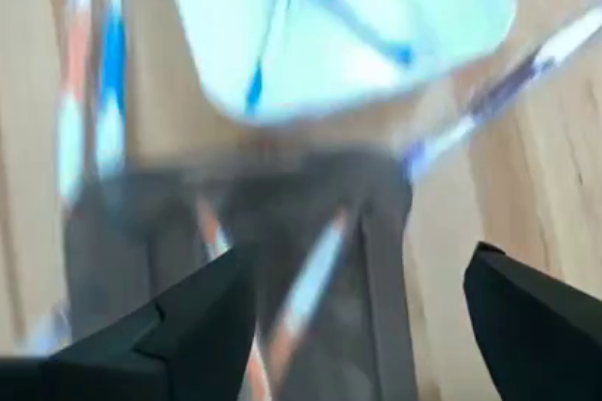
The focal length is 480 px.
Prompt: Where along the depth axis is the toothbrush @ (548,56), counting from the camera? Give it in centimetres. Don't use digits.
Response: Twenty-nine centimetres.

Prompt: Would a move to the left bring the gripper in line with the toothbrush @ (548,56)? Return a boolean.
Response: False

